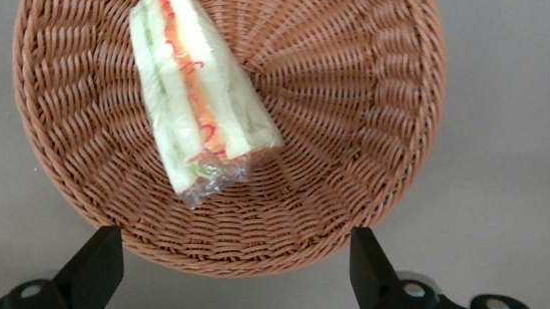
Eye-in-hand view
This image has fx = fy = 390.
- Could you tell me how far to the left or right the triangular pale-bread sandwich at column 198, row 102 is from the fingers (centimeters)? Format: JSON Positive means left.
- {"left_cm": 2.5}
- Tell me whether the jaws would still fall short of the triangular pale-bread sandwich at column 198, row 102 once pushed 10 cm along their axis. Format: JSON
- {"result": false}
